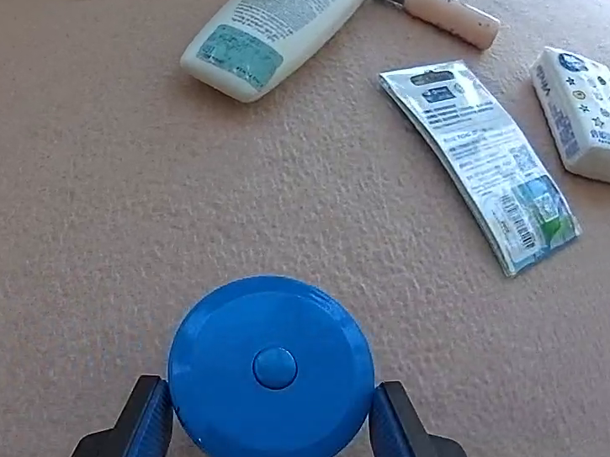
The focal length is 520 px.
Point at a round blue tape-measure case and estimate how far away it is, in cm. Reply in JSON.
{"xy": [269, 361], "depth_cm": 11.8}
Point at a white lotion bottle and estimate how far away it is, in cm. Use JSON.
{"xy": [283, 15], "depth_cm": 20.7}
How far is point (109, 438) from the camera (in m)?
0.094
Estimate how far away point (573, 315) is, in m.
0.197
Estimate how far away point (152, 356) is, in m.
0.157
